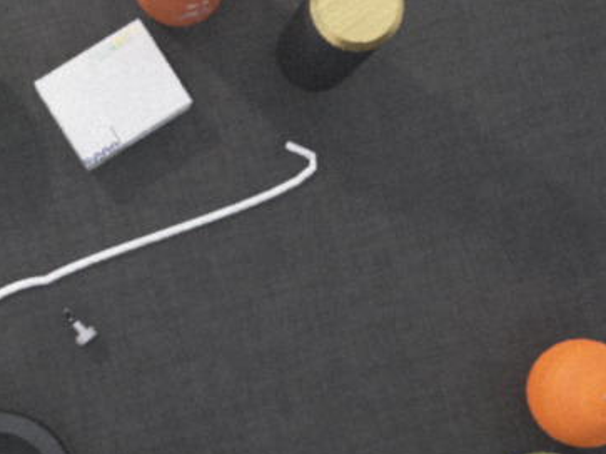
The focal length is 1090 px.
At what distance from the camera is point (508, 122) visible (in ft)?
2.537

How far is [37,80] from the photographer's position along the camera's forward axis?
2.354 ft

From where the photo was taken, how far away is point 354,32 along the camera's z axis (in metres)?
0.619

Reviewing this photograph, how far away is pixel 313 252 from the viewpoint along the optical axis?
2.439 ft

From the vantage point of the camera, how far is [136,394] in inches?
28.21

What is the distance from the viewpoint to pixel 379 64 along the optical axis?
0.760 meters

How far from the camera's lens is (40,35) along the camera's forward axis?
72.0 cm

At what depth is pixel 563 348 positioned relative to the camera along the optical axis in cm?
72.8
